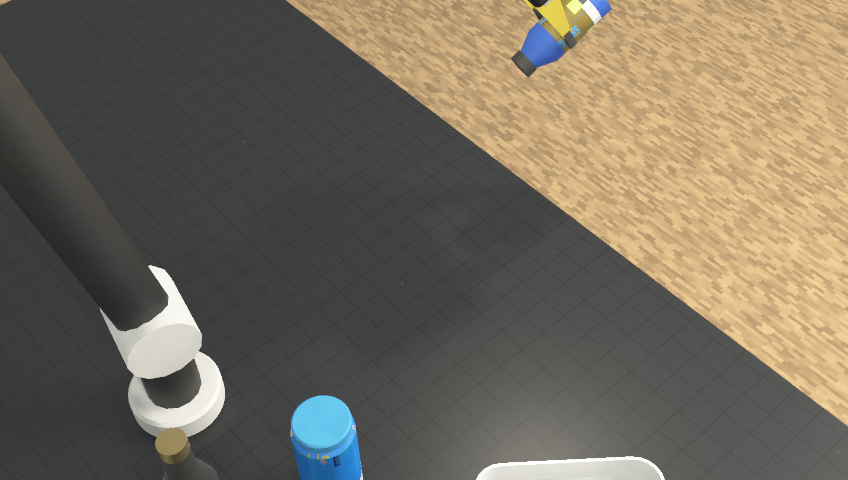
- which nearer the spot at pixel 601,85 vs the spot at pixel 434,444: the spot at pixel 434,444
- which nearer the spot at pixel 835,377 vs the jar at 325,440: the jar at 325,440
- the bottle at 551,41 depth value: 1.20 meters
- the spot at pixel 86,169 depth estimate: 1.58 meters
